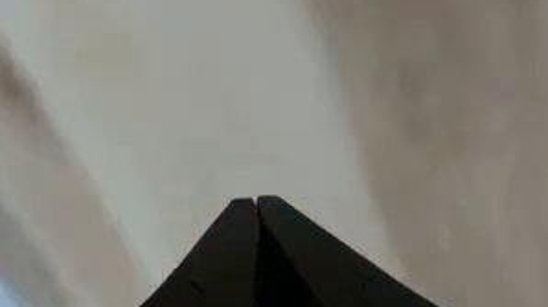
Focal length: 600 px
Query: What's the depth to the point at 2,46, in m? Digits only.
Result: 0.16
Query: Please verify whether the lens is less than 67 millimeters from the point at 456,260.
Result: no
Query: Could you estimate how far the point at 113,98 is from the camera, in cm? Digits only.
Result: 16
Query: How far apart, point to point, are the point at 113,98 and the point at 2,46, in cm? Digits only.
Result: 3
